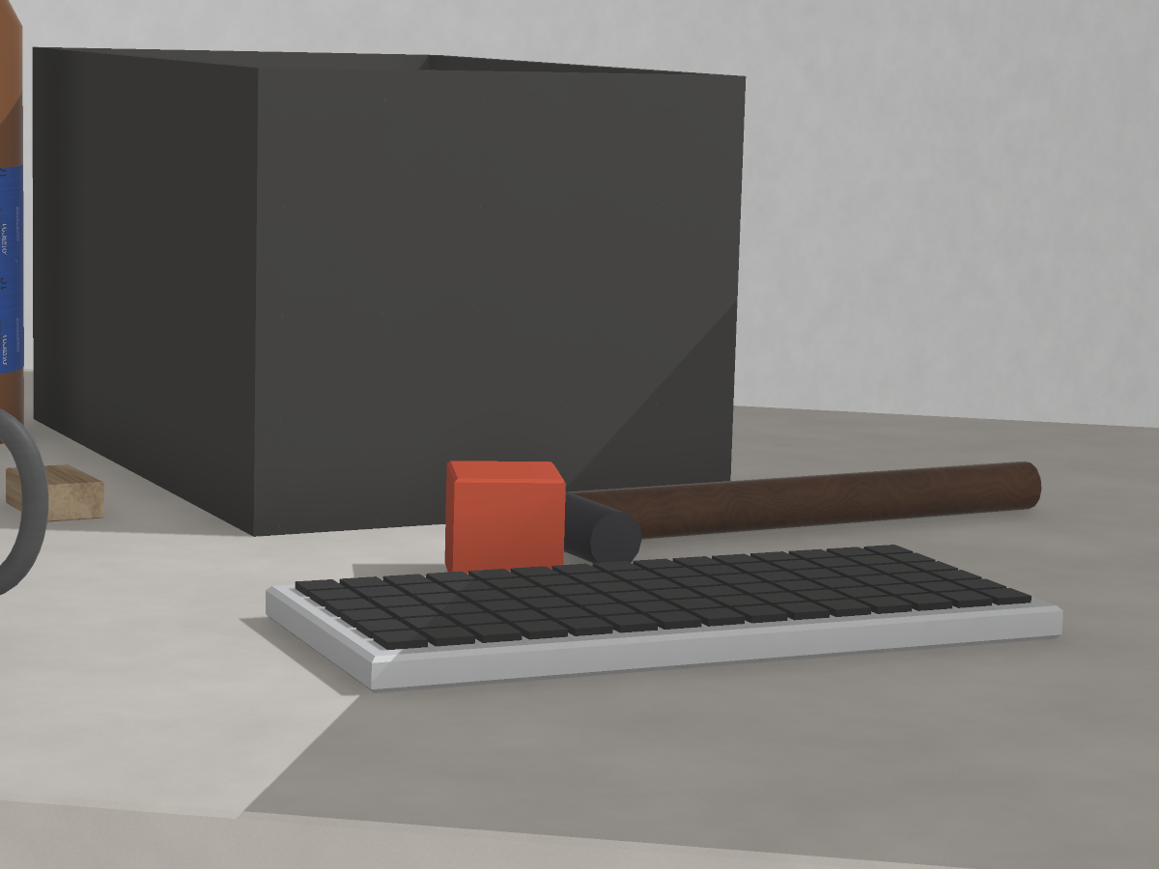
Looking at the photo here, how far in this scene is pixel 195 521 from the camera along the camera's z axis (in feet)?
4.298

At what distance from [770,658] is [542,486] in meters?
0.161

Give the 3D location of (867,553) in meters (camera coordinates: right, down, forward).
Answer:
(0.127, 0.053, 1.193)

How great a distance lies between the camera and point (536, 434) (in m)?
1.338

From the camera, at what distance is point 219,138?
1295 mm

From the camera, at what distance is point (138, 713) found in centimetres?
95.8

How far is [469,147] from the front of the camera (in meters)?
1.298

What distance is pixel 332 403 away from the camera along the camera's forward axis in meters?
1.286

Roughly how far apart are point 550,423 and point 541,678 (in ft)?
1.097

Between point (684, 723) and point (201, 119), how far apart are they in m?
0.490

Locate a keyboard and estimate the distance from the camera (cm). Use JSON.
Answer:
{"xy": [649, 615], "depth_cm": 106.0}

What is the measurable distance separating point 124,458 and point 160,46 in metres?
3.174

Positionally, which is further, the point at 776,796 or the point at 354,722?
the point at 354,722

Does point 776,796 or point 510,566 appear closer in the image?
point 776,796

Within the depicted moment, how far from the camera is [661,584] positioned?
1116mm

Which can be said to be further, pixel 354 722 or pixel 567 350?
pixel 567 350

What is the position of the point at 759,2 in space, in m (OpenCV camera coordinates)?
(0.351, -0.842, 5.258)

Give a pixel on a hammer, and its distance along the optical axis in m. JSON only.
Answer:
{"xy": [787, 504], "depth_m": 1.319}

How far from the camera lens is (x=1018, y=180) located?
5736mm
